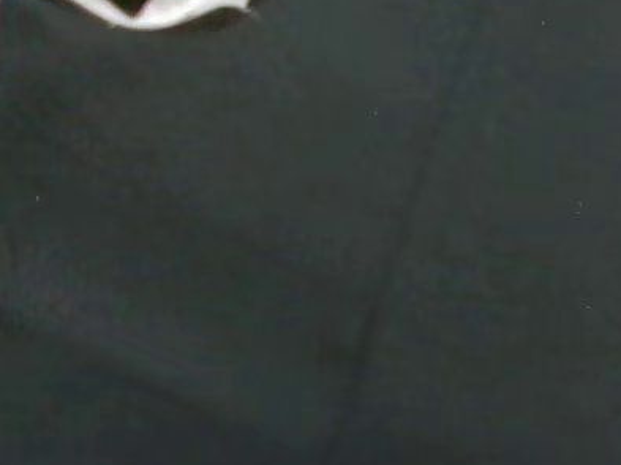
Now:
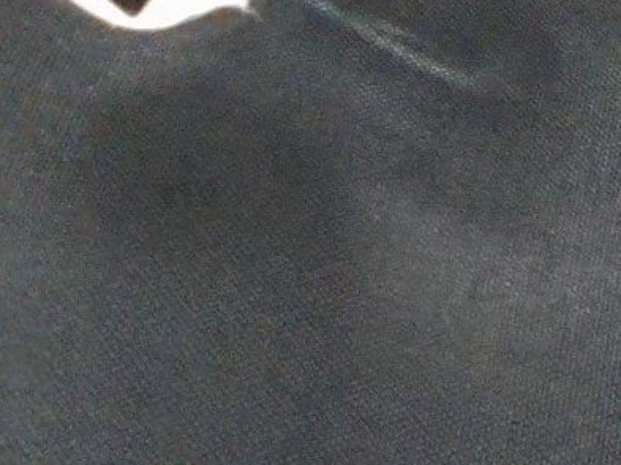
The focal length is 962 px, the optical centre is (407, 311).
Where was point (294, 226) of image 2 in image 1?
[189, 181]
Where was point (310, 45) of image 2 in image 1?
[203, 111]
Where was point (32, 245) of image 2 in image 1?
[92, 167]
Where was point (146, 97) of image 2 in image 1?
[138, 118]
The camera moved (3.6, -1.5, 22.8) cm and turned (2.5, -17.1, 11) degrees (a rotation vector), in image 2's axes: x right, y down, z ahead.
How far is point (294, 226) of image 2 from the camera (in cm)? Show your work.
Match in image 1: (189, 181)
Lens distortion: small
Corrected for the turn = (189, 181) rotated by (-2.5, 17.1, -11) degrees = (462, 242)
Parallax in x = 462 - 294 = 168 px
Pixels from centre = 462 - 407 = 55 px
Depth = (focal length * move right - pixels from centre * move ahead) / parallax = (962 * 3.6 - 55 * 22.8) / 168 = (3463.2 - 1254) / 168 = 2209.2 / 168 = 13.1 cm
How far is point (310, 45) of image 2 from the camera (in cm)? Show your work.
Match in image 1: (203, 111)
Lens distortion: small
Corrected for the turn = (203, 111) rotated by (-2.5, 17.1, -11) degrees = (463, 173)
Parallax in x = 463 - 310 = 153 px
Pixels from centre = 463 - 407 = 56 px
Depth = (focal length * move right - pixels from centre * move ahead) / parallax = (962 * 3.6 - 56 * 22.8) / 153 = (3463.2 - 1276.8) / 153 = 2186.4 / 153 = 14.3 cm
